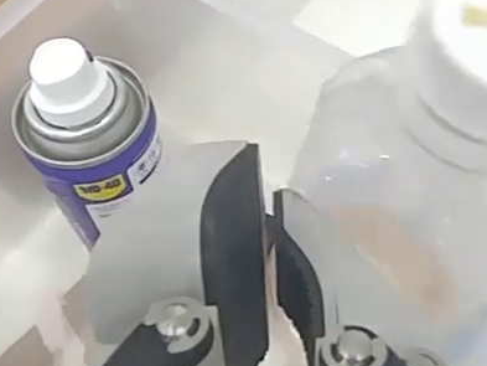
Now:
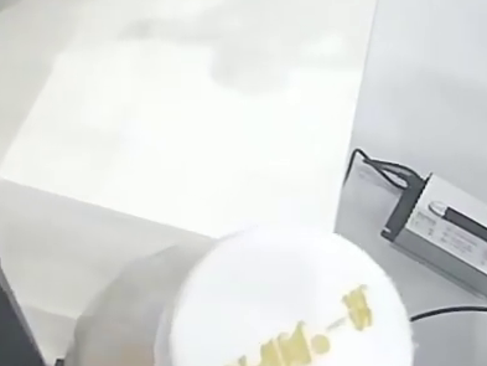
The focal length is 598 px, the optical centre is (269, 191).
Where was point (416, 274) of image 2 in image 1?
out of view
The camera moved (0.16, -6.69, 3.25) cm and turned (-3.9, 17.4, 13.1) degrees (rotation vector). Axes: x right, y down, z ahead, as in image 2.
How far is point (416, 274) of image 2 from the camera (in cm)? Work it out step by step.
In image 1: out of view, so can't triangulate
Depth by eye ≈ 105.5 cm
